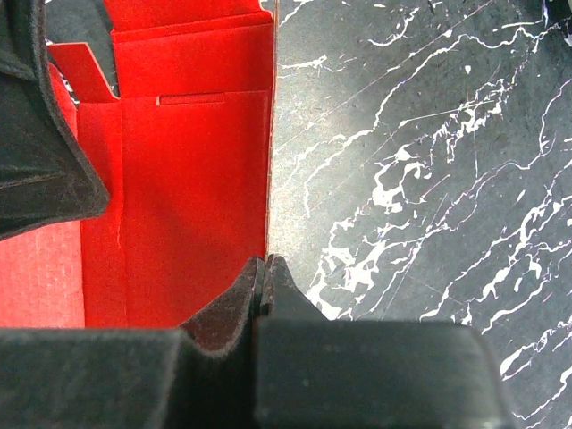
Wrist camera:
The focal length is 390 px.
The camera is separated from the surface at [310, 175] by 23.0 centimetres.
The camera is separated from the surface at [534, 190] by 28.9 centimetres.
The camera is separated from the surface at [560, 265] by 30.8 centimetres.
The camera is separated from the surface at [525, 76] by 27.2 centimetres.
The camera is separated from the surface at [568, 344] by 32.5 centimetres.
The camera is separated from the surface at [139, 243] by 18.1 centimetres.
